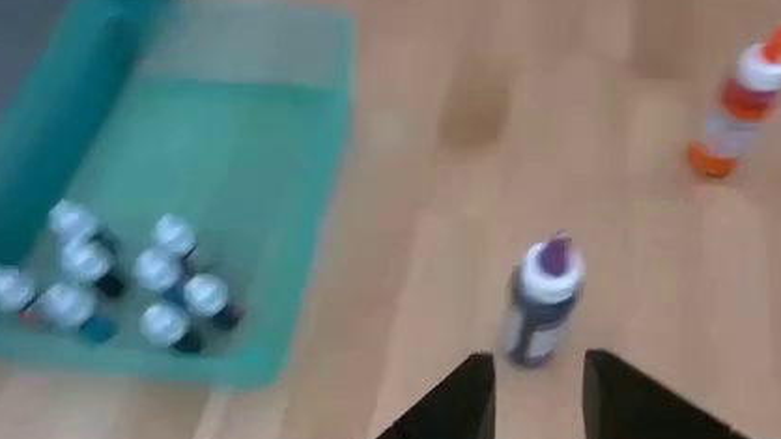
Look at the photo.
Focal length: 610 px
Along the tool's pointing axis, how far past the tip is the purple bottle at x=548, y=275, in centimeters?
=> About 16.8 centimeters
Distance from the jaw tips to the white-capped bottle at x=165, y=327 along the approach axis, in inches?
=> About 7.6 inches
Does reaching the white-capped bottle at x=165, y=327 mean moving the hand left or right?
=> Left
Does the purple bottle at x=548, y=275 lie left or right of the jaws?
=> Right
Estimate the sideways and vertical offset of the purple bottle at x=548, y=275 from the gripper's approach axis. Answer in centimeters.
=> 2.5 centimeters right, then 4.3 centimeters down
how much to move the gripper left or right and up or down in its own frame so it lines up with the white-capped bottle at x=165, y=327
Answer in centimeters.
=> 17.4 centimeters left, then 8.2 centimeters down
